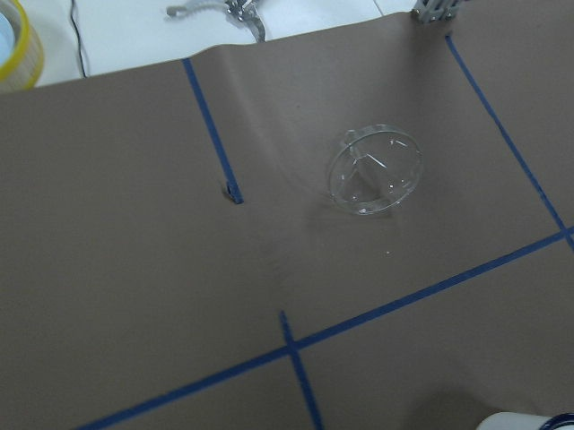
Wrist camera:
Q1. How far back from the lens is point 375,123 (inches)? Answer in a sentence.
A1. Measured from the camera, point 375,123 is 22.2 inches away.

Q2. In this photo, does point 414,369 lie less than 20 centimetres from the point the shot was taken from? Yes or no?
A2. No.

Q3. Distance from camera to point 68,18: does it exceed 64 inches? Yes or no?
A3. No.

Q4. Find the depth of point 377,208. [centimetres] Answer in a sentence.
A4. Point 377,208 sits 52.0 centimetres from the camera.

